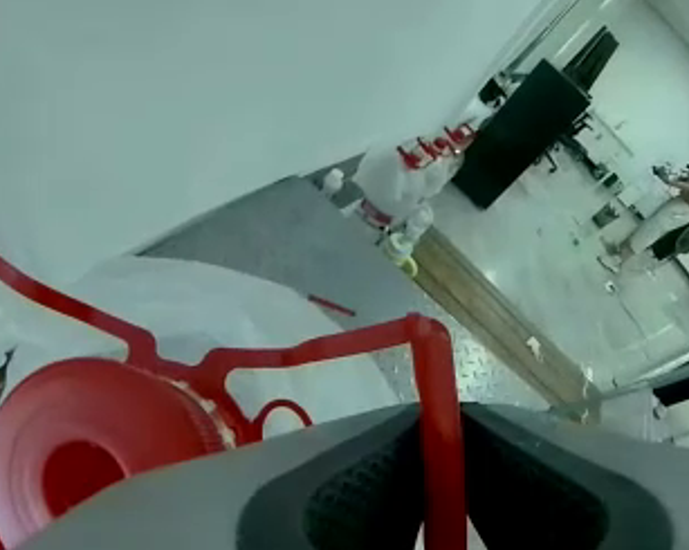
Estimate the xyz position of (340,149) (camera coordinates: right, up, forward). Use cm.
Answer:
(-2.7, 42.6, 112.2)

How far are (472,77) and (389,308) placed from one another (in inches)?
53.58

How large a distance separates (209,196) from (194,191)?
60mm

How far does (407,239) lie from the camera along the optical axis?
1.231m

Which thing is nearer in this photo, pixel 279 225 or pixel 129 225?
pixel 129 225

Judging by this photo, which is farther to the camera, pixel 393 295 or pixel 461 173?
pixel 461 173

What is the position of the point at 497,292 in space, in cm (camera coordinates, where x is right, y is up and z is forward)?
(82.8, -11.1, 173.0)

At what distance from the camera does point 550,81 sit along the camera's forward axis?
155.2 cm

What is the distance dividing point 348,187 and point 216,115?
82.7cm

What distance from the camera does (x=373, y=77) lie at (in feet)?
2.926

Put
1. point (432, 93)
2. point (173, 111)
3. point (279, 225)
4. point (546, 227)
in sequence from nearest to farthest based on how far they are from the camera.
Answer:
point (173, 111), point (279, 225), point (432, 93), point (546, 227)

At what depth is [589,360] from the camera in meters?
1.881

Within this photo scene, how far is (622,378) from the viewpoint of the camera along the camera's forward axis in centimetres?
193.9

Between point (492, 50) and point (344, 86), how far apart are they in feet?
3.550

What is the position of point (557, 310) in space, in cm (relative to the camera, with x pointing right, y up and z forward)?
(144.9, -27.9, 202.8)

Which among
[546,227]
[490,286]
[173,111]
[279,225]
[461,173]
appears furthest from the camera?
[546,227]

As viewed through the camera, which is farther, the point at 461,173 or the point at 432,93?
the point at 461,173

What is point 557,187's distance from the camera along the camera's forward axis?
339.7 centimetres

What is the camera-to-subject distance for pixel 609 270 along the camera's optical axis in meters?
2.797

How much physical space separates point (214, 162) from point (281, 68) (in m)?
0.247

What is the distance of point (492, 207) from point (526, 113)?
0.826 m

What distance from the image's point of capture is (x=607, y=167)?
4.338m

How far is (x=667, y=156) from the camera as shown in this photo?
358.5 cm
